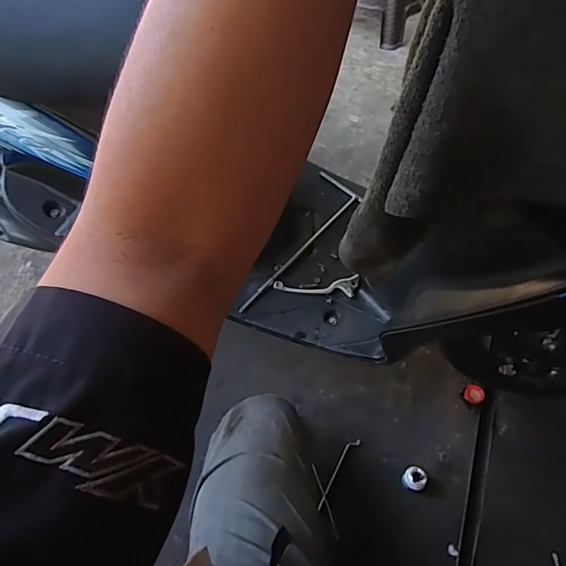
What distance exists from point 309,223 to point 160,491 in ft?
2.573

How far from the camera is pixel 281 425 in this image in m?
0.744

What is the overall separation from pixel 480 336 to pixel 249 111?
0.695 m

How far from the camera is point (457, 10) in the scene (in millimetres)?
272

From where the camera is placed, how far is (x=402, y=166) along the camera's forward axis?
1.180ft

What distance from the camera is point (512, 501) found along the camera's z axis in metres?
0.899

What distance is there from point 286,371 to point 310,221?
1.221 feet

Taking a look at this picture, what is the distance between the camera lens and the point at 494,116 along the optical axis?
304mm

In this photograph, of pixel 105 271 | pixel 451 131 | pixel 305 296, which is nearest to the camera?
pixel 105 271

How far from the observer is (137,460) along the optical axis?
165mm

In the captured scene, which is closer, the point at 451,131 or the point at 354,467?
the point at 451,131

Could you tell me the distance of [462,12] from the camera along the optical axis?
271 millimetres

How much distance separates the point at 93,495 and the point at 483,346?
739 mm

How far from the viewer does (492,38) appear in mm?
272

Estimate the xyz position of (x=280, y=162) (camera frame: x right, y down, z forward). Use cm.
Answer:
(-0.1, -5.6, 20.6)

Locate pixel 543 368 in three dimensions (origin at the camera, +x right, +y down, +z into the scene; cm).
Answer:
(44.8, 14.6, 75.9)

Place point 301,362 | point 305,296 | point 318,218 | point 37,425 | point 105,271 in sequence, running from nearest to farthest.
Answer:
point 37,425 → point 105,271 → point 305,296 → point 318,218 → point 301,362

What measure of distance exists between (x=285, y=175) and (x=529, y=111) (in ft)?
0.629

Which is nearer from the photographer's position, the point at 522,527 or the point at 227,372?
the point at 522,527

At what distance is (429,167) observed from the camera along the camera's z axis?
34.2 centimetres

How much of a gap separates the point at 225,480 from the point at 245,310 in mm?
293

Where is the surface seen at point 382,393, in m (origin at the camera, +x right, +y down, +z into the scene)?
(0.224, 0.249, 0.997)

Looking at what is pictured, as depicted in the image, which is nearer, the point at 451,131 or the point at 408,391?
the point at 451,131
